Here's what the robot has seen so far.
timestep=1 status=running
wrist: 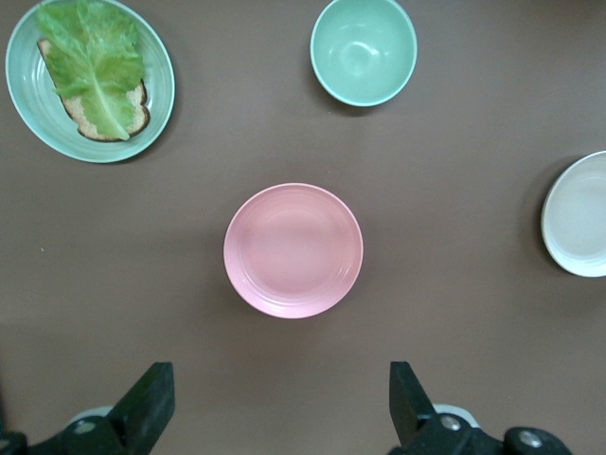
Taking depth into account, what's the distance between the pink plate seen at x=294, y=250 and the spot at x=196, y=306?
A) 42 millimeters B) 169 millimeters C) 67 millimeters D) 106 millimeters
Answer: B
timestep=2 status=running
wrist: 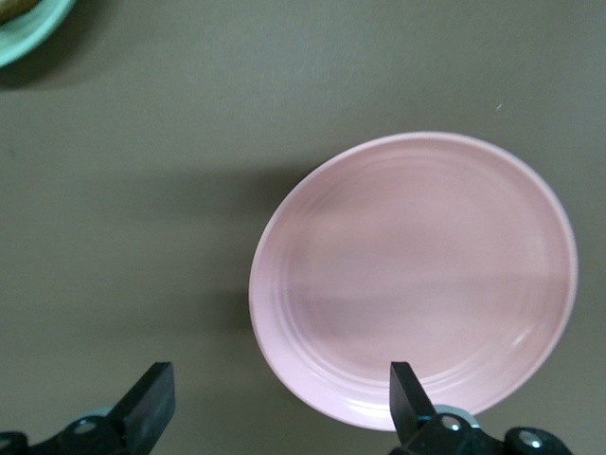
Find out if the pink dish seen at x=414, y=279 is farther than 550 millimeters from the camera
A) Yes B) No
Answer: B
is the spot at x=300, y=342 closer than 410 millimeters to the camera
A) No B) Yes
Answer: B
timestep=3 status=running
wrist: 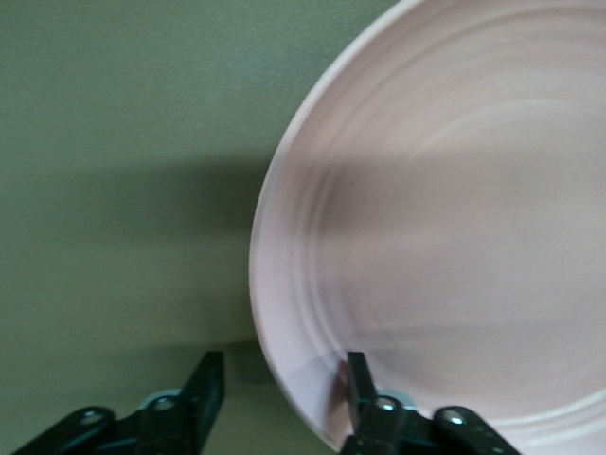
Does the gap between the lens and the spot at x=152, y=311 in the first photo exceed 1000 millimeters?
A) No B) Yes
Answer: A
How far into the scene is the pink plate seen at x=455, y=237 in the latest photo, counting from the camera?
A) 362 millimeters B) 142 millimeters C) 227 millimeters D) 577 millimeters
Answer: B
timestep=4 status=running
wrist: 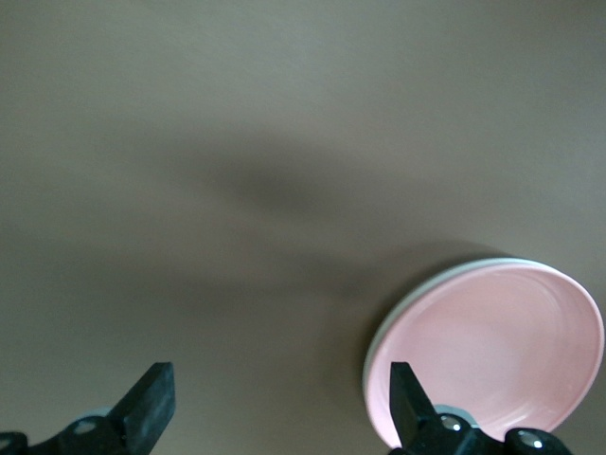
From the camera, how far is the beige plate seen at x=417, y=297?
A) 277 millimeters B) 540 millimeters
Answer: A
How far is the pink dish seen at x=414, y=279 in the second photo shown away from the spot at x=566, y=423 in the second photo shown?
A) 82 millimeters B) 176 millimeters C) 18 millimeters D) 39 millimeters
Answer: B
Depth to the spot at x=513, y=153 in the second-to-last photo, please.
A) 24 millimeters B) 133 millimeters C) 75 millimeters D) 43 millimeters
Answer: B
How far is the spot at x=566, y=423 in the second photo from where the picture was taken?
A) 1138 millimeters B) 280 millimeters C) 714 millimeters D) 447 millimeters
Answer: B
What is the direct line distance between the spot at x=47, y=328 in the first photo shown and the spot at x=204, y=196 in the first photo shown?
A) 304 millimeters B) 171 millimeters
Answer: A
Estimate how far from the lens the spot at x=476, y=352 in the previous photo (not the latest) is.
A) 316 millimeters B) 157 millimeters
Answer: B
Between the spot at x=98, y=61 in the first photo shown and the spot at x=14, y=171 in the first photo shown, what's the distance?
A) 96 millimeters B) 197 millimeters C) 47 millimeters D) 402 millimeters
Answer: B
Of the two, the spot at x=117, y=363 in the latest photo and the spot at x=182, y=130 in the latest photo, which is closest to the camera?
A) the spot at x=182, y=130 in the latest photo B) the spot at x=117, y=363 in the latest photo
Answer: A
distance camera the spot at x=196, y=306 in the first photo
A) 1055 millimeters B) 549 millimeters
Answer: B
